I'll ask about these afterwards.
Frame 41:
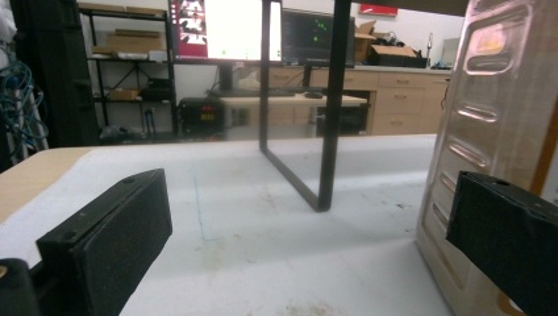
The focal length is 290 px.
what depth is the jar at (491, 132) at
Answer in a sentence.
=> Measured from the camera, the jar at (491, 132) is 0.12 m away.
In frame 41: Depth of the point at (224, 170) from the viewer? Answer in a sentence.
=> The camera sees the point at (224, 170) at a depth of 0.32 m.
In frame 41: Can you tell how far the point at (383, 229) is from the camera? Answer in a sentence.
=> Along the camera's viewing axis, the point at (383, 229) is 0.21 m out.
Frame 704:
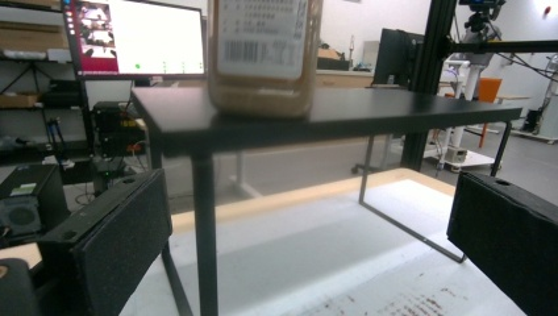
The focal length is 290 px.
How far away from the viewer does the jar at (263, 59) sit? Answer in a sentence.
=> The depth of the jar at (263, 59) is 0.17 m.
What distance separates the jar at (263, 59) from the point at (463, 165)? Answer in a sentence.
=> The jar at (263, 59) and the point at (463, 165) are 3.03 m apart.
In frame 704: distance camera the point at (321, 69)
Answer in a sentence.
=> Measured from the camera, the point at (321, 69) is 2.98 m away.
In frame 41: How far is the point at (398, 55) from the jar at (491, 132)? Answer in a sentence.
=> The vector from the point at (398, 55) to the jar at (491, 132) has a length of 3.13 m.
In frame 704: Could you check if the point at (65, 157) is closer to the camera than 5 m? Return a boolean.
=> true
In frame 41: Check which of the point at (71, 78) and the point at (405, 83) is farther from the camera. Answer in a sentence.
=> Of the point at (71, 78) and the point at (405, 83), the one with the larger depth is the point at (405, 83).
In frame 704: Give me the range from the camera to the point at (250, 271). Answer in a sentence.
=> Relative to the camera, the point at (250, 271) sits at a depth of 0.36 m.
